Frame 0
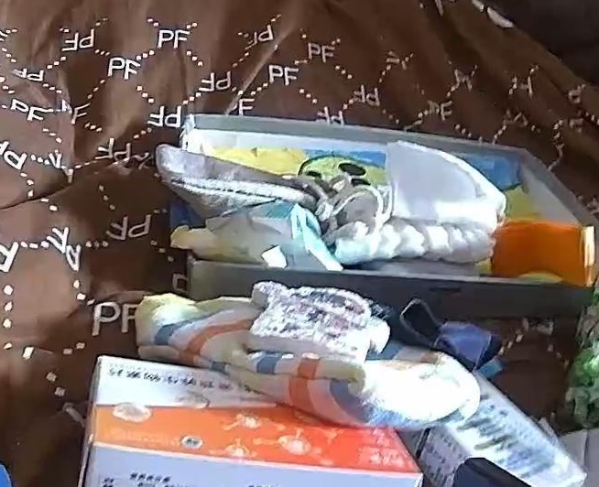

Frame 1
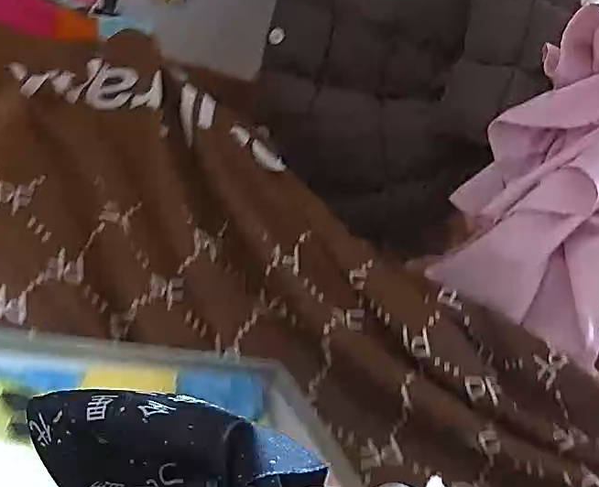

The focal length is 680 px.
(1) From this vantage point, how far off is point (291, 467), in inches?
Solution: Somewhere near 5.4 inches.
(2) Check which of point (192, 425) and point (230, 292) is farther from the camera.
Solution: Point (230, 292) lies farther out.
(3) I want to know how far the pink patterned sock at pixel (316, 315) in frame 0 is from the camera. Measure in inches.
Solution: Close to 13.4 inches.
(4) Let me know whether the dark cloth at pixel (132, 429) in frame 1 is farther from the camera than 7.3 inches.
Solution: No.
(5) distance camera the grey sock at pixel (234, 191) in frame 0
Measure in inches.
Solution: Looks like 17.4 inches.
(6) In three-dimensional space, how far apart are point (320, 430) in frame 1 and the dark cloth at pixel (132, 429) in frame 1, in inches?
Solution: Approximately 13.1 inches.
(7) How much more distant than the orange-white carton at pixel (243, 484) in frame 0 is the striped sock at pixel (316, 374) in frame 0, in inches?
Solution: 1.6 inches.
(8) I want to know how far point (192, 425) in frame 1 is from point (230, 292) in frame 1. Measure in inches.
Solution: About 17.2 inches, straight-line.
